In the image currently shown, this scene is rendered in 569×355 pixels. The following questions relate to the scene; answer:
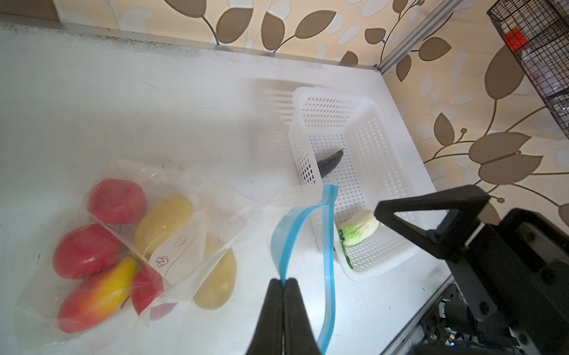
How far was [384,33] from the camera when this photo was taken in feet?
2.19

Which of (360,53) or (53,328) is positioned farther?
(360,53)

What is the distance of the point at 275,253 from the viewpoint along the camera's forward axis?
0.342ft

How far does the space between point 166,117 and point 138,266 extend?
0.785ft

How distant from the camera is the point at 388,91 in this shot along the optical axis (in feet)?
2.54

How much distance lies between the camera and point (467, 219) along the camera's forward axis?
157 mm

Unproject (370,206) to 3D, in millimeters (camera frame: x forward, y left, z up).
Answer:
(516, -225, -71)

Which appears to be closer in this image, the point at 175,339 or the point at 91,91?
the point at 175,339

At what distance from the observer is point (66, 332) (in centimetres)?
22.1

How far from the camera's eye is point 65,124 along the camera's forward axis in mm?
293

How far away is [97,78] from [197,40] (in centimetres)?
22.6

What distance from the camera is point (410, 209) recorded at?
0.528ft

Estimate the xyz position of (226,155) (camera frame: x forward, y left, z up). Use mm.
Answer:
(389, 113, 40)

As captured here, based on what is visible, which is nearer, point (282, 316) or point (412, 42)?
point (282, 316)

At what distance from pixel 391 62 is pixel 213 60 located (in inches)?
27.86

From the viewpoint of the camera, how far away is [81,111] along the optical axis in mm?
308

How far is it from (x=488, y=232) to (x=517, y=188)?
2.249 ft
